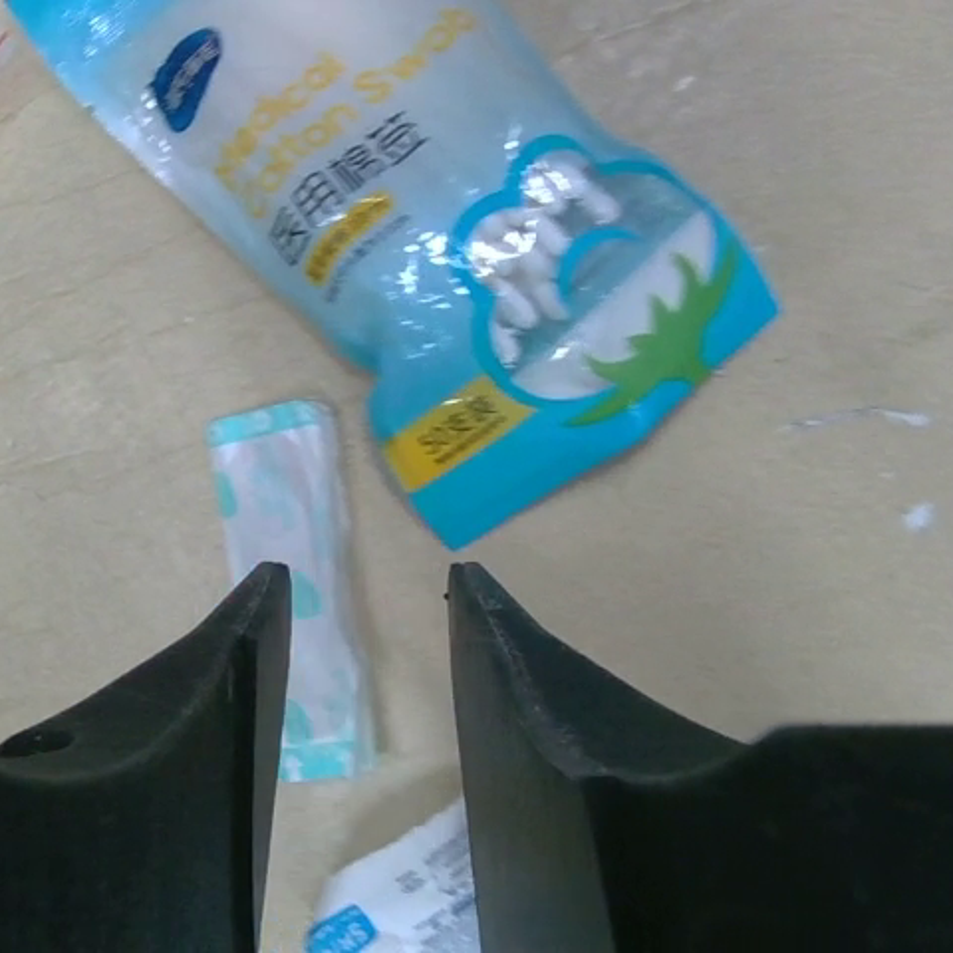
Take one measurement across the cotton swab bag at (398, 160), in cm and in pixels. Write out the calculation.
Real size ≈ 7.9 cm
Edge pixels: (262, 273), (533, 50)
Apparent size = √((533 − 262)² + (273 − 50)²) = 351 px
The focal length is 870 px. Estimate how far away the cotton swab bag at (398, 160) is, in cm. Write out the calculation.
Distance = focal length × real size / apparent size = 870 × 7.9 / 351 = 19.6 cm
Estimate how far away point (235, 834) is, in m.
0.096
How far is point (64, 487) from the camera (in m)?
0.216
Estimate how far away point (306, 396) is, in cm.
20.7
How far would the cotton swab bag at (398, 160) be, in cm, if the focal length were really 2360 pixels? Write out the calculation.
Distance = focal length × real size / apparent size = 2360 × 7.9 / 351 = 53.1 cm
